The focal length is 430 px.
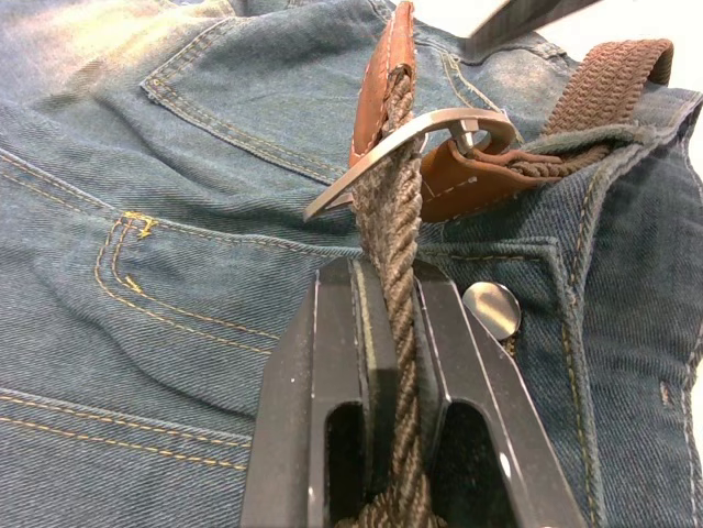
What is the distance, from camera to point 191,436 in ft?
0.404

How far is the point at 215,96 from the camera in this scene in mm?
243

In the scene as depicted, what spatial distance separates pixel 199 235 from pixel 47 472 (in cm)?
8.8

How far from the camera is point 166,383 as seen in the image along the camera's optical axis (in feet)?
0.436

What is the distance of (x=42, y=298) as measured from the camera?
0.514 feet

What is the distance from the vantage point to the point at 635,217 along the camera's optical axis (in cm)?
12.8

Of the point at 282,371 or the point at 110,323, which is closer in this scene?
the point at 282,371

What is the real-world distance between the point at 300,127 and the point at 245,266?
0.341ft

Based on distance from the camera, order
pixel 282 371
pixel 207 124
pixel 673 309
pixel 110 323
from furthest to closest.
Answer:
1. pixel 207 124
2. pixel 110 323
3. pixel 673 309
4. pixel 282 371

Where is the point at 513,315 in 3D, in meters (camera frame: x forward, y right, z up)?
(0.097, 0.037, -0.012)

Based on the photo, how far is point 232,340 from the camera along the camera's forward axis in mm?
139

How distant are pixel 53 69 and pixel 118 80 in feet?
0.175

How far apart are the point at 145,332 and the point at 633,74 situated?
18.8 centimetres

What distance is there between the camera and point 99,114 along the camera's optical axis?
234 millimetres

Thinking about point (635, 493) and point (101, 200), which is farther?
point (101, 200)

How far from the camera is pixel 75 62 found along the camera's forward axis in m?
0.275

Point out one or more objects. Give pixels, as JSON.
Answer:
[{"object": "buckle", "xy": [439, 125]}]

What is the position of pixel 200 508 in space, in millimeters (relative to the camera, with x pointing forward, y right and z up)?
(112, -38, -64)
